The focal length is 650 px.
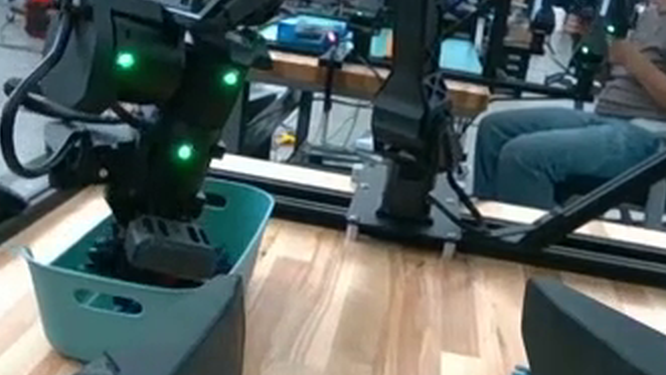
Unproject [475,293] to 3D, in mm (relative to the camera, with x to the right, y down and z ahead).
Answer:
(137, 101, 622)

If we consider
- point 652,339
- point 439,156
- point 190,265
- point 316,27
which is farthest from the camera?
point 316,27

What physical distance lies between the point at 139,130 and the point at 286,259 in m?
0.256

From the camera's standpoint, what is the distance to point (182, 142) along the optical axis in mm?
425

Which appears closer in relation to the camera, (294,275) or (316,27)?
(294,275)

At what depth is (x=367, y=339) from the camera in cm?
53.0

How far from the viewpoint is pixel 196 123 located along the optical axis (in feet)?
1.380

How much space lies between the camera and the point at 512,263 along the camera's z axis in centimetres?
69.5

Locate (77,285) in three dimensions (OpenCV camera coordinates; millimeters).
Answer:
(-166, 63, 423)

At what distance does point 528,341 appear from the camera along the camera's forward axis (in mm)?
103

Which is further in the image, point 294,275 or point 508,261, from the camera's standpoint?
point 508,261

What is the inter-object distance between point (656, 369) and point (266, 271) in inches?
21.84

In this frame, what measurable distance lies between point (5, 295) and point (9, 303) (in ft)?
0.039

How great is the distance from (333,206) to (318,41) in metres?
1.131

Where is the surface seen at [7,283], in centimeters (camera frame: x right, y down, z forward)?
(-26.9, 7.9, 53.9)

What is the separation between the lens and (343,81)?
5.527ft

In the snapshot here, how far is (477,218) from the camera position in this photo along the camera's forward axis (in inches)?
28.50

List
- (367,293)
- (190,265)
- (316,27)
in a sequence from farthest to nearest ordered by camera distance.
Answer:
(316,27) → (367,293) → (190,265)

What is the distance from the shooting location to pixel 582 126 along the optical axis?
1.651 metres

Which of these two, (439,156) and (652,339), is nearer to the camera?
(652,339)

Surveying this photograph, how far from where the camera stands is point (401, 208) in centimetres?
71.3

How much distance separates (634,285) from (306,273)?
0.351 m

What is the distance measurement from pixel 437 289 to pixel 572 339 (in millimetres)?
543
